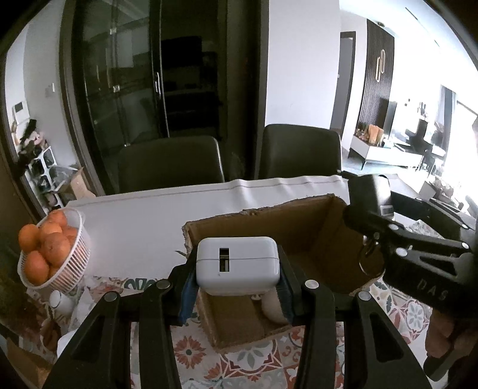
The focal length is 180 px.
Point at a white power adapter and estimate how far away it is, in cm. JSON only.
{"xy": [237, 263], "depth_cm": 8.9}
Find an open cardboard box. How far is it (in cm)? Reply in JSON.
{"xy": [298, 215], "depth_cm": 26.7}
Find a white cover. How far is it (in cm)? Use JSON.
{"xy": [149, 215], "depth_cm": 43.7}
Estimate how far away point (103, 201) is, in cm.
48.0
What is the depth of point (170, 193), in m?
0.51
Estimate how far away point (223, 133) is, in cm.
149.2
